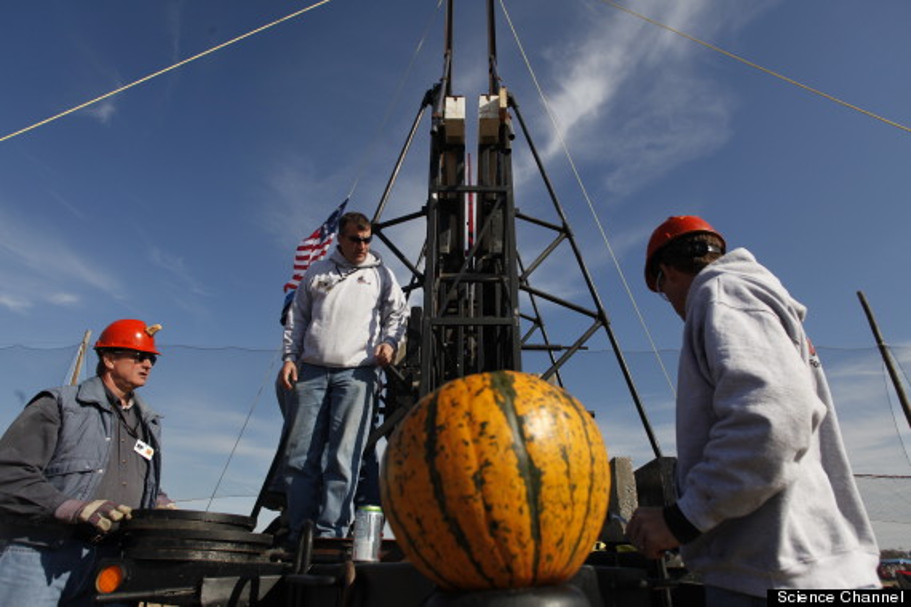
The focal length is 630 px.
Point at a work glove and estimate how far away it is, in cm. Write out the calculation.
Position in the image: (103, 515)
Opposite edges: (75, 516), (131, 511)
Size in the image = sqrt((131 - 75)^2 + (516 - 511)^2) = 56 px
True size: about 18.7 cm
Depth = focal length * true size / size in the image = 630 * 18.7 / 56 = 210.4 cm
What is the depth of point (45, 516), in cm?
208.4
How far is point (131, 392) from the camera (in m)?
2.671
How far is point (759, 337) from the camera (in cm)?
125.0
